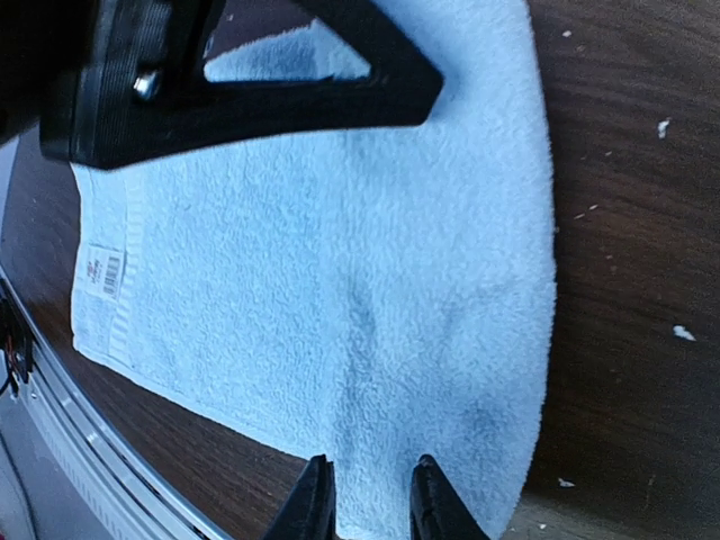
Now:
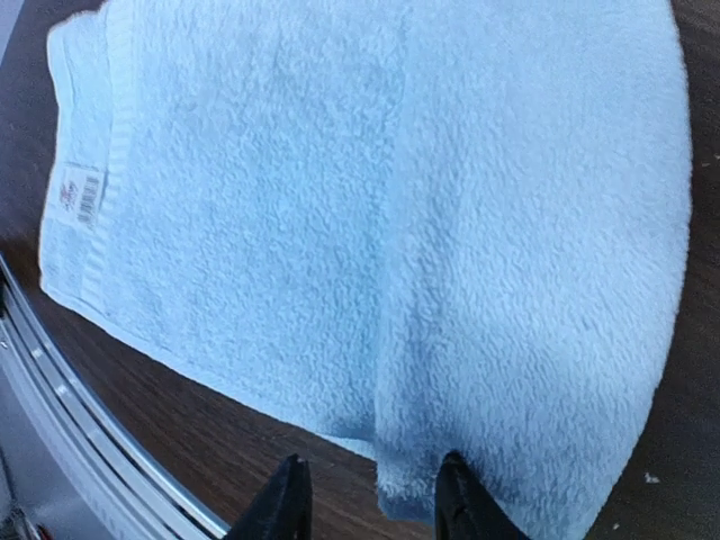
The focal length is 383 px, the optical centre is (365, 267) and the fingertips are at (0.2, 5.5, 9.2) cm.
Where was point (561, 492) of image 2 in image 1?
[479, 490]
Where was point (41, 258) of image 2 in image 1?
[73, 322]
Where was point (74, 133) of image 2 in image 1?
[96, 219]
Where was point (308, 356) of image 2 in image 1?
[279, 392]
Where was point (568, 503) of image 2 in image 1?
[487, 499]
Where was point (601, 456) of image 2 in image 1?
[500, 460]
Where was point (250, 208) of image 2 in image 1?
[233, 286]
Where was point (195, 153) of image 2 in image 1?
[192, 244]
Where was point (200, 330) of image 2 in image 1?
[204, 376]
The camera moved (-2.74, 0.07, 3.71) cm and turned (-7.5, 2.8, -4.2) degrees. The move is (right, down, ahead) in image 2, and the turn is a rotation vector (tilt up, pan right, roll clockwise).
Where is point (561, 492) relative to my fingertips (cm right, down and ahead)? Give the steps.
Same point in image 1: (479, 490)
Lens distortion: too large to triangulate
Depth ≈ 7.7 cm
Right of the camera ≈ 5.0 cm
Down from the camera ≈ 5.7 cm
Offset = (right, down, depth) - fingertips = (5.0, 5.7, 7.7) - (0.2, 5.5, 9.2) = (4.8, 0.2, -1.5) cm
Between the fingers? maybe
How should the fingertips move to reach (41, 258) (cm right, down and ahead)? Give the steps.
Same point in image 1: (73, 322)
Lens distortion: too large to triangulate
Depth ≈ 16.1 cm
Right of the camera ≈ -18.3 cm
Down from the camera ≈ -0.5 cm
Offset = (right, down, depth) - fingertips = (-18.3, -0.5, 16.1) - (0.2, 5.5, 9.2) = (-18.5, -6.0, 6.9) cm
Between the fingers? no
